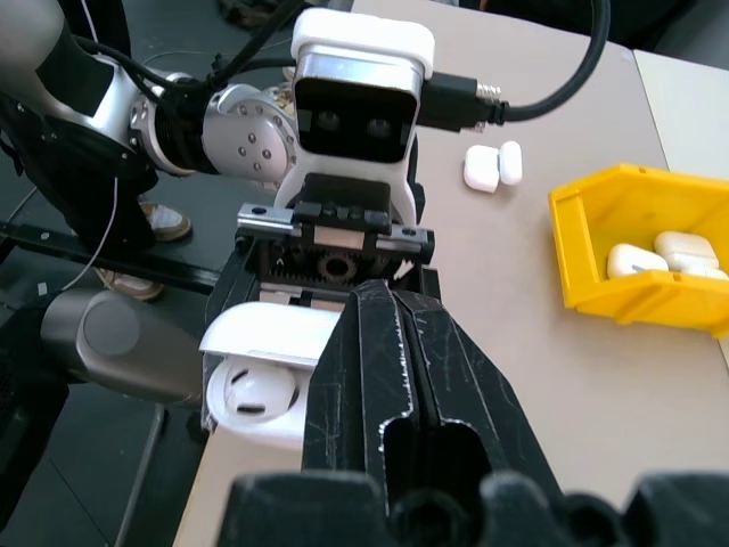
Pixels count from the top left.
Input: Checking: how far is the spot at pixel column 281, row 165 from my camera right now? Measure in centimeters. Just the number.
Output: 26.4
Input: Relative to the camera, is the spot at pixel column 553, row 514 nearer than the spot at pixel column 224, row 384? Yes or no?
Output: Yes.
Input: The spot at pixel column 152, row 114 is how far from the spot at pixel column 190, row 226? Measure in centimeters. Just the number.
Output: 85.2
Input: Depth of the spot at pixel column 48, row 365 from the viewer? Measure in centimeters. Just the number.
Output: 40.1
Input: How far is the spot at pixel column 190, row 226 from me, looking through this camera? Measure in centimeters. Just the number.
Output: 108.9
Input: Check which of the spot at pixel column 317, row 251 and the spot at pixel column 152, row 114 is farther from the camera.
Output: spot at pixel column 152, row 114
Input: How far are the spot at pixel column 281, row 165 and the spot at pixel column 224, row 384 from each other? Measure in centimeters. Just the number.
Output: 17.9
